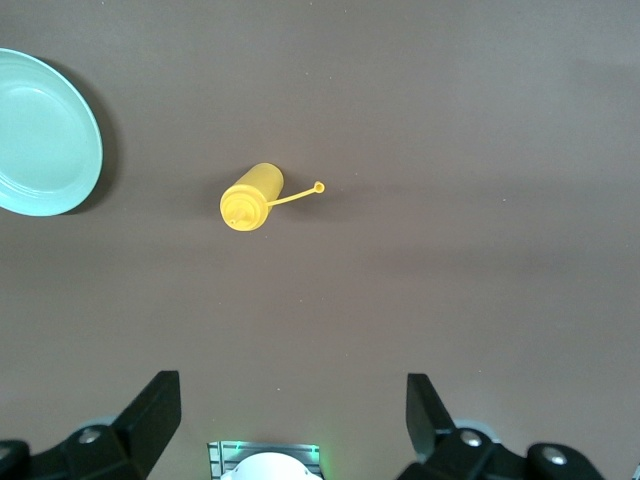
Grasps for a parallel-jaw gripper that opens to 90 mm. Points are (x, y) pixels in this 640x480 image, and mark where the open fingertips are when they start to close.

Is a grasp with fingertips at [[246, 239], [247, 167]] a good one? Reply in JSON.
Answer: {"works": true}

